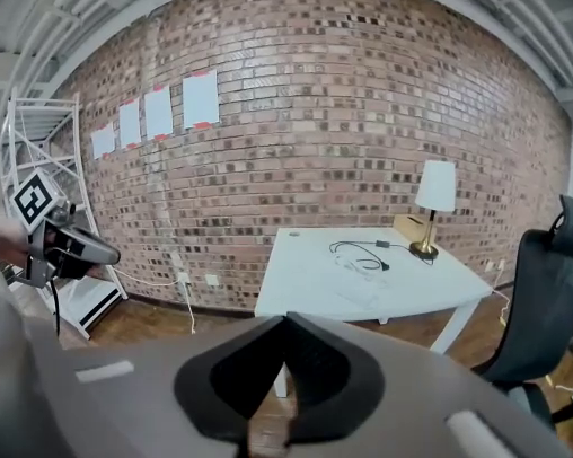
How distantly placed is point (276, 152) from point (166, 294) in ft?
4.687

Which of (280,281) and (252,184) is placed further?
(252,184)

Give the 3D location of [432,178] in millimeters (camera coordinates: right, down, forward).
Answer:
(530, -183, 493)

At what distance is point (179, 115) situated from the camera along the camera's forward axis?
74.4cm

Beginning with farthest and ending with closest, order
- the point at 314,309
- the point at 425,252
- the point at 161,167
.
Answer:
the point at 161,167, the point at 425,252, the point at 314,309

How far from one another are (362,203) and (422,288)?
0.552 metres

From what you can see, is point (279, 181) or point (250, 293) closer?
point (279, 181)

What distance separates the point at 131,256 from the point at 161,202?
663 millimetres

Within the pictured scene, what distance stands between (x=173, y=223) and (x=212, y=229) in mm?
290

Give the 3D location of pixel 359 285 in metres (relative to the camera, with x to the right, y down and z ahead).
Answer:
(0.195, 0.152, 0.422)

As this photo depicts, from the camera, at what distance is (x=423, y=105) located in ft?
2.133

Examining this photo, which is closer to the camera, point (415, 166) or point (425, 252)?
point (425, 252)

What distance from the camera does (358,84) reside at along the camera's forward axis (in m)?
0.655

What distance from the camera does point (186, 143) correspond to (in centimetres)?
80.3

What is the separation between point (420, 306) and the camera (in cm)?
36.7

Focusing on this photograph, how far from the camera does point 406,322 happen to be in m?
1.063

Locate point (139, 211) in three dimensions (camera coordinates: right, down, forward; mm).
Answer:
(-1027, -124, 965)

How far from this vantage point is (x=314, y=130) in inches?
29.87

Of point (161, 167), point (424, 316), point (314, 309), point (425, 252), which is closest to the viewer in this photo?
point (314, 309)

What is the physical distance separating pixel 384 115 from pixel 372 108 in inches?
2.71

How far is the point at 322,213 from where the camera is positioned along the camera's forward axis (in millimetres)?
909

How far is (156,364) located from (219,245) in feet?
3.436

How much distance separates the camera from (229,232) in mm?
982
